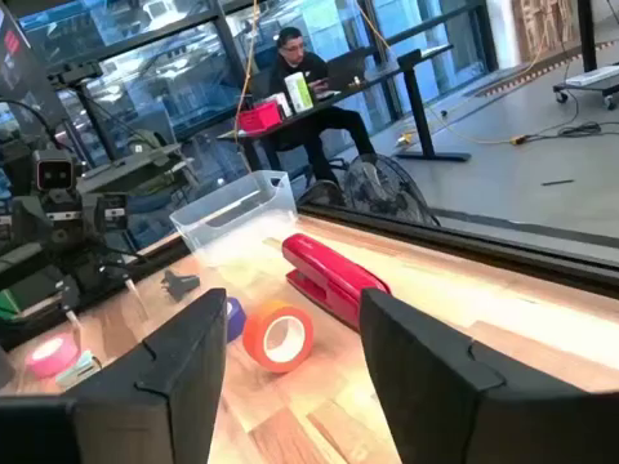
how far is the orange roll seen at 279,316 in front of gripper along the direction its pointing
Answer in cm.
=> 21.9
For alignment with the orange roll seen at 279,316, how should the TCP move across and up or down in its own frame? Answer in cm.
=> right: 0.8; down: 13.9
